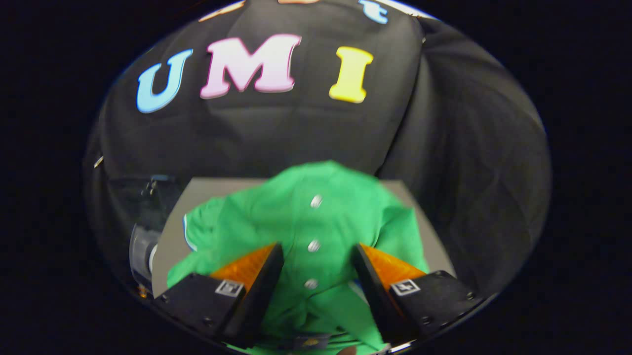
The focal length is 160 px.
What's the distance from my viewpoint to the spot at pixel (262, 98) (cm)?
approximately 48.7 centimetres

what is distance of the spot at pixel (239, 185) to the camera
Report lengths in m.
approximately 0.244 metres

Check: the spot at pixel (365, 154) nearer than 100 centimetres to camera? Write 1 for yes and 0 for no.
1

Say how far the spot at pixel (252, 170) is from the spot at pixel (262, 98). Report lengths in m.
approximately 0.351 metres

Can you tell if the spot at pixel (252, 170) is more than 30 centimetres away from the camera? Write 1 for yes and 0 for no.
1

